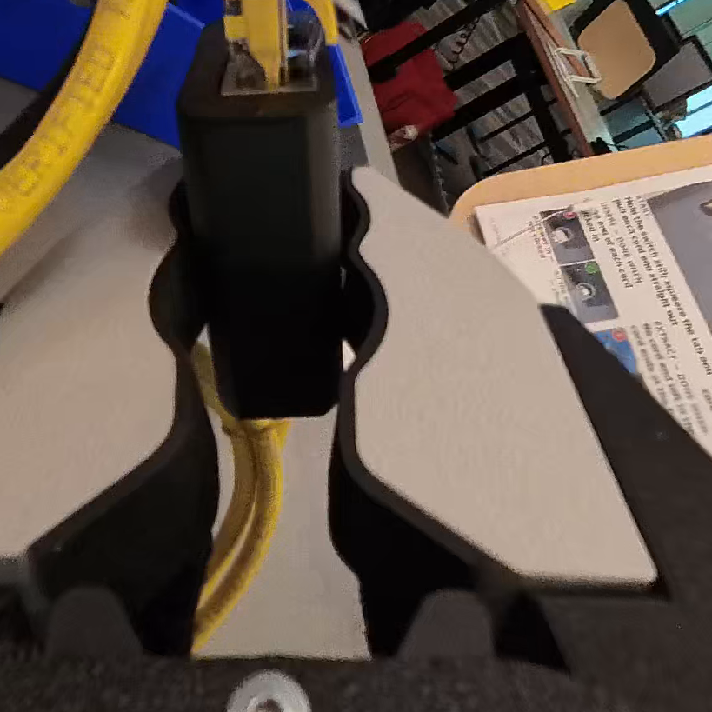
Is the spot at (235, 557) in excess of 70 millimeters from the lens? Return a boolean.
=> true
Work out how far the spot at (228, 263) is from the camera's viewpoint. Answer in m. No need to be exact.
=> The camera is 0.10 meters from the spot at (228, 263).
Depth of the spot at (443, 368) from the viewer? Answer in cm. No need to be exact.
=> About 9 centimeters.
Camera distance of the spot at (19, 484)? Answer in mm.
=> About 69 millimeters.
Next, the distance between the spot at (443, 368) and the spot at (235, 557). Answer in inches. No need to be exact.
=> It's about 3 inches.
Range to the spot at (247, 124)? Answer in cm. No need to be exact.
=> 8 centimeters from the camera.
